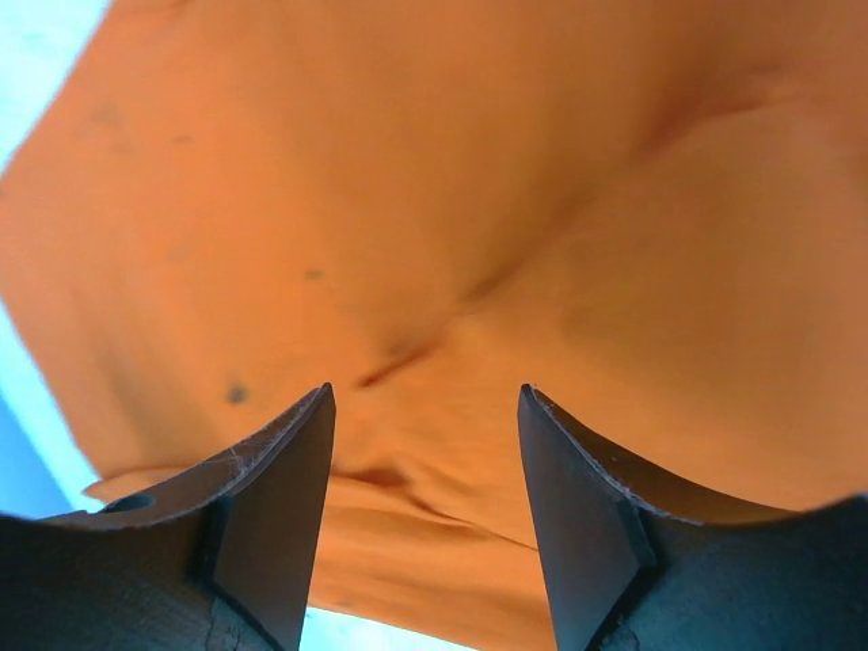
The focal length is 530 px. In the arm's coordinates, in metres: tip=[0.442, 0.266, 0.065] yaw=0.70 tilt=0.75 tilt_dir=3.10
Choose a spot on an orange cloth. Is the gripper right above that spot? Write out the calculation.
Orange cloth: pixel (429, 206)
Spot straight below the gripper: (499, 345)
Offset right in the picture ≈ -0.027 m
Offset up in the picture ≈ 0.045 m
Picture right, in the arm's axes = (cos(yaw), sin(yaw)) = (cos(0.70), sin(0.70)) = (0.765, 0.644)
Picture up, in the arm's axes = (-sin(yaw), cos(yaw)) = (-0.644, 0.765)
Move = offset right × picture right + offset up × picture up = -0.027 × (0.765, 0.644) + 0.045 × (-0.644, 0.765) = (-0.050, 0.017) m
Target = tip + move = (0.442, 0.266) + (-0.050, 0.017) = (0.392, 0.283) m
Distance to move = √((-0.050)² + 0.017²) = 0.053 m
Lined up (within 0.02 m)? 0.053 ≥ 0.02, so no
